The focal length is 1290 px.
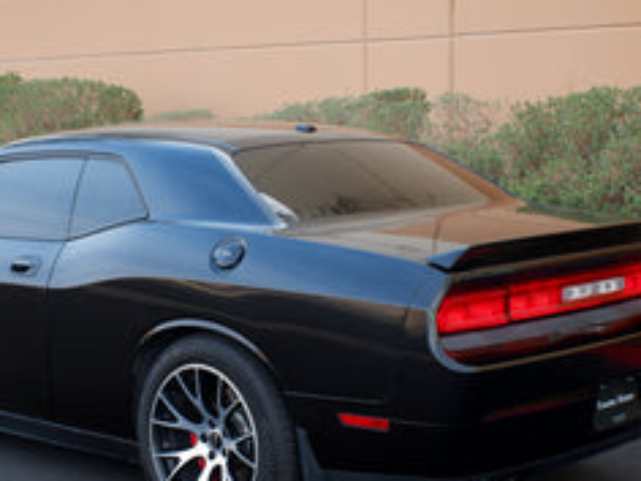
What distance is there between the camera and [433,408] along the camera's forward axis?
399 centimetres

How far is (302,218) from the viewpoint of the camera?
4656mm

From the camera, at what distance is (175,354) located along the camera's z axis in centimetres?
458

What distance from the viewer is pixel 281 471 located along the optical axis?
4.25 m

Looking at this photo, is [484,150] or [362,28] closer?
[484,150]

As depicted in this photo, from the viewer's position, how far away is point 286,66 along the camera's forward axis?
12635 mm

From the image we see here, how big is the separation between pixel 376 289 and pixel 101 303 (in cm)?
126

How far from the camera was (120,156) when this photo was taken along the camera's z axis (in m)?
5.15

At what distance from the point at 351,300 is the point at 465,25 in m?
7.34

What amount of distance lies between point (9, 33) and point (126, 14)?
2423 mm

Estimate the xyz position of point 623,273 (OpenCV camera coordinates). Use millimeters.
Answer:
(1056, 115, 4574)

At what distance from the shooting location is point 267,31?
1275 cm

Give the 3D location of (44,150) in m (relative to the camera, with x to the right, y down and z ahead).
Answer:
(-1.17, -0.38, 5.47)

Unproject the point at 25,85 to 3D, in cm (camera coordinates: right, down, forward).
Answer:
(-298, -157, 1300)

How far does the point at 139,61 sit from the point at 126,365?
969 centimetres

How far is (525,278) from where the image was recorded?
4204 millimetres

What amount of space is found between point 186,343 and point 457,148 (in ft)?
14.9

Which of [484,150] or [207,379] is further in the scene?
[484,150]

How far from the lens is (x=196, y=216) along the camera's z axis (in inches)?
188

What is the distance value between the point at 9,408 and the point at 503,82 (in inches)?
257

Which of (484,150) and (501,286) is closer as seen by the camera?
(501,286)

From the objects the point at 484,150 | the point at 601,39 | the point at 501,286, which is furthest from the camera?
the point at 601,39

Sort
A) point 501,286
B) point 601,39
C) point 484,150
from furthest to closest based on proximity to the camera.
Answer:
point 601,39 > point 484,150 > point 501,286
